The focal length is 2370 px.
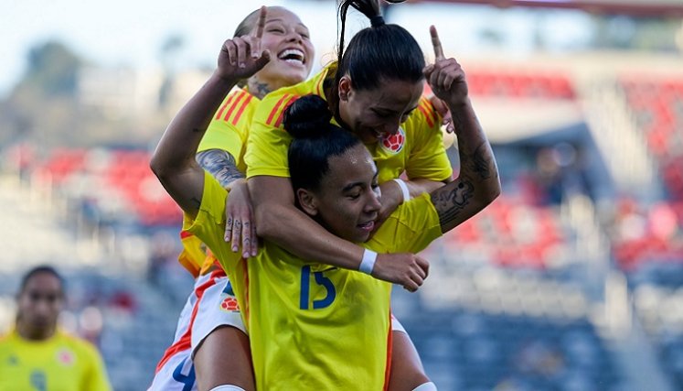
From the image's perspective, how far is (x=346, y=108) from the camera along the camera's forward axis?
7102 mm

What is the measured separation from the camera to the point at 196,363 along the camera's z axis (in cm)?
754

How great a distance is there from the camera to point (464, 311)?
90.3 feet

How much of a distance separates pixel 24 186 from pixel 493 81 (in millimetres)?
10787

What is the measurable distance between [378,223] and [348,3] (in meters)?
0.70

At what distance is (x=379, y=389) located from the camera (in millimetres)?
7207

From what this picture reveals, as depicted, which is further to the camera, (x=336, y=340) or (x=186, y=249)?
(x=186, y=249)

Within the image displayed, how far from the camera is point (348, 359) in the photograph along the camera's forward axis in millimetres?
7090

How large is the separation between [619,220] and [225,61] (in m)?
24.3

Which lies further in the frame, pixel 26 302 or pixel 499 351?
pixel 499 351

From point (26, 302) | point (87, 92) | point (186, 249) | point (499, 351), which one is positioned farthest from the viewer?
point (87, 92)

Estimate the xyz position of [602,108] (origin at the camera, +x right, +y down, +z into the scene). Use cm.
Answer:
(453, -150, 4109)

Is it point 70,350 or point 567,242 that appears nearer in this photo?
point 70,350

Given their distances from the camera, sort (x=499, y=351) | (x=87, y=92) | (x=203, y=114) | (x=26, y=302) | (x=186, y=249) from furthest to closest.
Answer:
1. (x=87, y=92)
2. (x=499, y=351)
3. (x=26, y=302)
4. (x=186, y=249)
5. (x=203, y=114)

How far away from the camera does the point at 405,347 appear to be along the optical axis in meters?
7.82

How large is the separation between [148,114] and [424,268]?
167 feet

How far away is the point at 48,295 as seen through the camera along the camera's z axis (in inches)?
490

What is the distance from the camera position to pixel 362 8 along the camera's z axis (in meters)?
7.45

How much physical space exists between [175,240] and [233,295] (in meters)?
23.8

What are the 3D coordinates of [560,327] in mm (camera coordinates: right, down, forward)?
(2455, 1479, 26656)

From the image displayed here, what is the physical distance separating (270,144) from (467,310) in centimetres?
2042

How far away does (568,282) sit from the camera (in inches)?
1123

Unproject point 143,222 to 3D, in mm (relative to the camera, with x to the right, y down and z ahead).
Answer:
(-2770, 383, 33125)
